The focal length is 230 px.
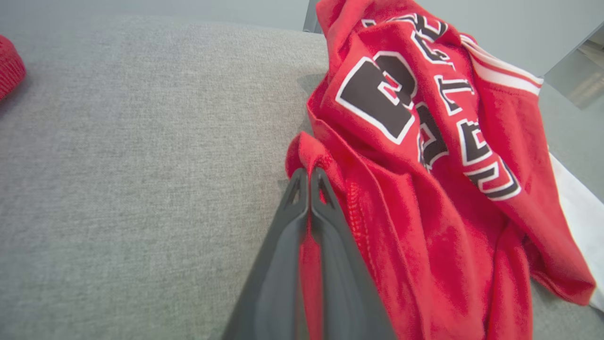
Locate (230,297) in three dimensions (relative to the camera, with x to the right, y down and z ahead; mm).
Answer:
(-30, 58, 99)

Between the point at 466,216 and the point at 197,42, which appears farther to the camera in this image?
the point at 197,42

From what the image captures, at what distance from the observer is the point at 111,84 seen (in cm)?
14.3

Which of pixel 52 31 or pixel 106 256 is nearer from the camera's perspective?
pixel 106 256

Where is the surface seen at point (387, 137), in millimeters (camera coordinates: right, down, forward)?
(44, -14, 119)

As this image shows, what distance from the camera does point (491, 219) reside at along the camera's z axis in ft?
0.464

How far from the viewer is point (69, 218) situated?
9.9 centimetres

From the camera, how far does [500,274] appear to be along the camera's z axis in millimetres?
125

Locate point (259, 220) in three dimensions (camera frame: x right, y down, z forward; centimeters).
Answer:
(-2.2, 2.9, 11.9)

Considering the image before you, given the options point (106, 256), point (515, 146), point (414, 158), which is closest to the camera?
point (106, 256)

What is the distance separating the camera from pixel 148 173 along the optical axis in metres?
0.119

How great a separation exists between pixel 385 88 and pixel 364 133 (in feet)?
0.107

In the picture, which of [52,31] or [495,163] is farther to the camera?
[52,31]

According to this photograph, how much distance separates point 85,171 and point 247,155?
0.263 feet

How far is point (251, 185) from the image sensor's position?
5.05 inches

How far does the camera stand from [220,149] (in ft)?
0.447

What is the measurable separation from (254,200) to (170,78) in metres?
0.109

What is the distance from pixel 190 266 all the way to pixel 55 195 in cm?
7.2

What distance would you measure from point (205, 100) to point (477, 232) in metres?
0.191

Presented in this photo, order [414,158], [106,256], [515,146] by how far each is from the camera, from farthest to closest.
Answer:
1. [515,146]
2. [414,158]
3. [106,256]

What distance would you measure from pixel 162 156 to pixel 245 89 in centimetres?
7.6

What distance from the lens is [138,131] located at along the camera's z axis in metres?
0.130

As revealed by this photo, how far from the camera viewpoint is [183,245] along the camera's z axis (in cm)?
10.5
